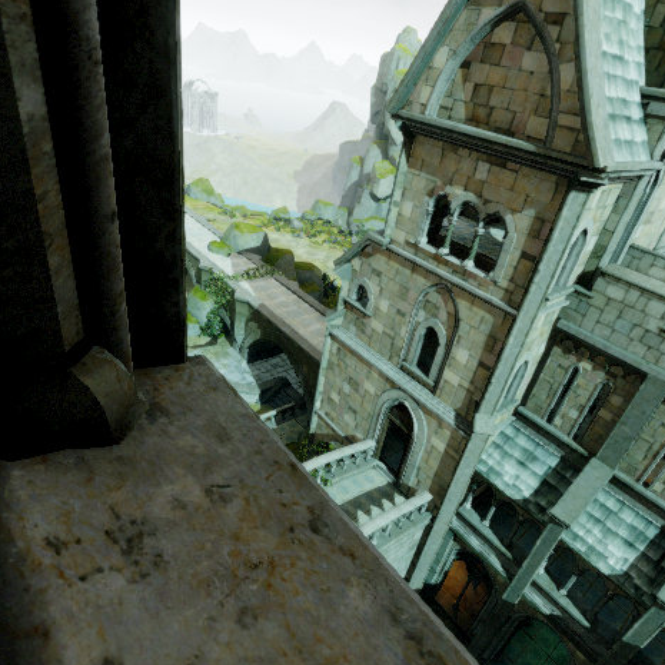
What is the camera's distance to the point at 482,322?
13992 millimetres

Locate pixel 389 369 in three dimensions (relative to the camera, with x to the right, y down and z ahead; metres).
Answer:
(2.17, 1.42, 17.43)

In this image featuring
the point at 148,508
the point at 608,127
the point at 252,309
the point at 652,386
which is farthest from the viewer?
the point at 252,309

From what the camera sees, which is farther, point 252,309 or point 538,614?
point 252,309

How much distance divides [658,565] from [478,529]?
5742 mm

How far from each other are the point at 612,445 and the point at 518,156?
30.0ft

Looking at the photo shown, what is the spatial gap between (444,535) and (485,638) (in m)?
4.73

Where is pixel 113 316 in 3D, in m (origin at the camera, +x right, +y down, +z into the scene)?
(-0.53, -0.04, 1.10)

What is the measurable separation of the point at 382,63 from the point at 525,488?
62.5 m

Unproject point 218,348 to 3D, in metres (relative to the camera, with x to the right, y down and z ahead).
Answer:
(-8.34, 1.16, 33.22)

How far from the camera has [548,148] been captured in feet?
36.1

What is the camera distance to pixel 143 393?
1255 mm

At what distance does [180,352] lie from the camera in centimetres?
142

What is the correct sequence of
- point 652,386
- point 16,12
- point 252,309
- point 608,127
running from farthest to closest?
point 252,309 → point 652,386 → point 608,127 → point 16,12

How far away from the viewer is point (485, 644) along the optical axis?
1801 centimetres

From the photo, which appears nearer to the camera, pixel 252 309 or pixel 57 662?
pixel 57 662

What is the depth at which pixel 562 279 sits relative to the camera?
532 inches

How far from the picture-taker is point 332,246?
53368 millimetres

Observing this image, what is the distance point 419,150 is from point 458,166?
1.56m

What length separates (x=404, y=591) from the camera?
934mm

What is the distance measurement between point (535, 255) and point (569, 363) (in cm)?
454

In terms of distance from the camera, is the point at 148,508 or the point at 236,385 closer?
the point at 148,508

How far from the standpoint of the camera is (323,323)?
94.8 feet
